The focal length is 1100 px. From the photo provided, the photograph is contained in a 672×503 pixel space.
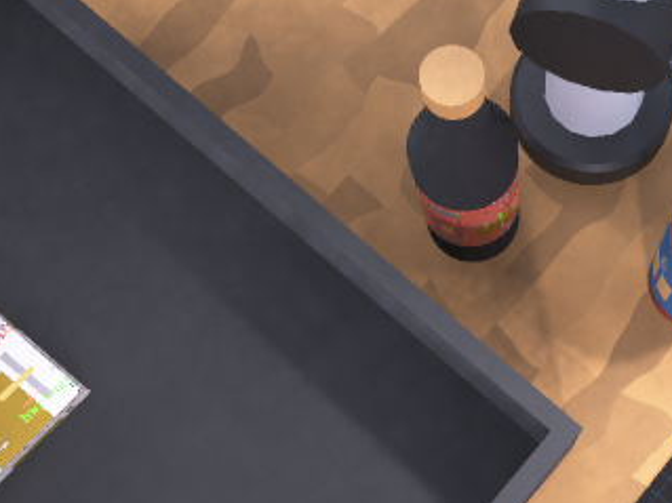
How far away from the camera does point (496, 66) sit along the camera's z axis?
0.741 meters

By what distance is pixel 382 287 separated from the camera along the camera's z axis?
59.7cm

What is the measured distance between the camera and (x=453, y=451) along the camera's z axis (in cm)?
67.9

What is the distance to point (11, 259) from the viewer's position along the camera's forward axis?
0.756 m

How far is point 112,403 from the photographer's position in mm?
721
